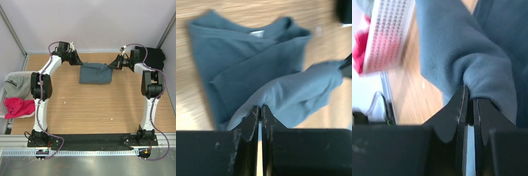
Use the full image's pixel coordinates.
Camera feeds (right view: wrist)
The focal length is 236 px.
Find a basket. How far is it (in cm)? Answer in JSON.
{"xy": [390, 24], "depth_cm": 61.6}
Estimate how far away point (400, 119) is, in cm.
66.8
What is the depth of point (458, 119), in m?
0.091
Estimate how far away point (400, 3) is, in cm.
59.7
